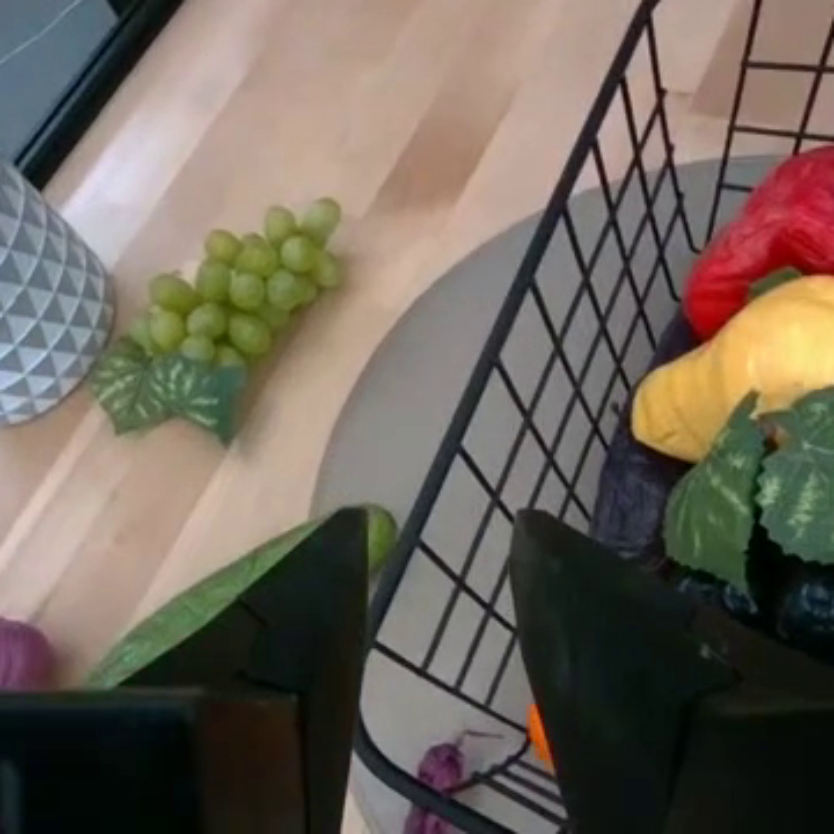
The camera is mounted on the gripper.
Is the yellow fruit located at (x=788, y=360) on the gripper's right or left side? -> Right
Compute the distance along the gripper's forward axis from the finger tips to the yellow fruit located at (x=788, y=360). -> 11.4 centimeters
